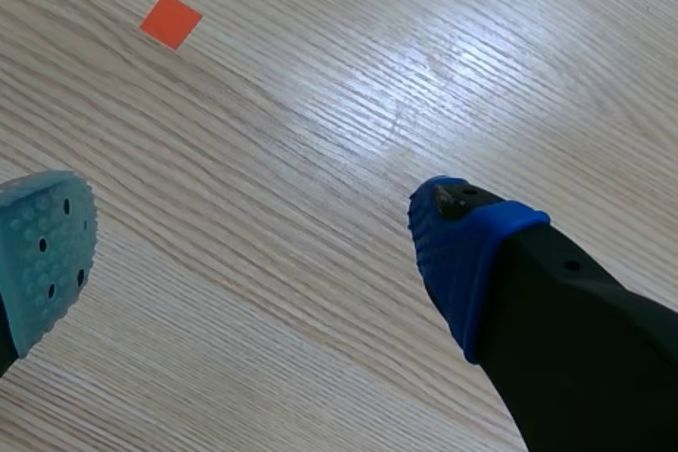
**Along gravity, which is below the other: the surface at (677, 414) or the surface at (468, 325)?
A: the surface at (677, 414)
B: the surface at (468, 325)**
B

